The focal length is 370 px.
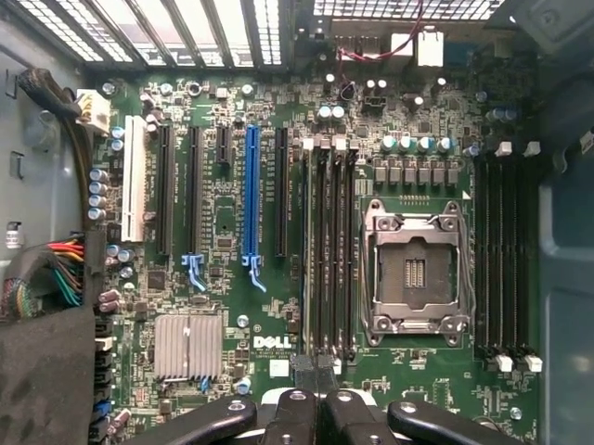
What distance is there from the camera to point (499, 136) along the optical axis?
0.266 m

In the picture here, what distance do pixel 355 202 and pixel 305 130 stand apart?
0.208ft

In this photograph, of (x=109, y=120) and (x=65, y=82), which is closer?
(x=65, y=82)

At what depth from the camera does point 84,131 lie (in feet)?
0.815

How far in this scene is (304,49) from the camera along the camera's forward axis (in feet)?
0.852

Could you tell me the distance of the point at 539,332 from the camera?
0.848 ft

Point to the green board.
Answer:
(232, 297)

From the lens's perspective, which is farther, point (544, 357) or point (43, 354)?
point (544, 357)

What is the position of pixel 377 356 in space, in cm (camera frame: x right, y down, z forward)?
(5.8, 9.2, 25.9)

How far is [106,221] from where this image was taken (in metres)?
0.260

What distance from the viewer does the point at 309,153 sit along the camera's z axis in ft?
0.799

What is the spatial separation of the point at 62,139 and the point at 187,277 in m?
0.124

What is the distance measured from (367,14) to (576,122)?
15.1cm

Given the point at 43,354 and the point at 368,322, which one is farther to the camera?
the point at 368,322

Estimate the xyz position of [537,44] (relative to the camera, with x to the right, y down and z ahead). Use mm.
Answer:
(148, -112, 222)

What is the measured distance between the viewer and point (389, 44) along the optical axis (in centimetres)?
24.2

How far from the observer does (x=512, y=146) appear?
25.9cm

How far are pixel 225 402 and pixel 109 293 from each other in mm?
197
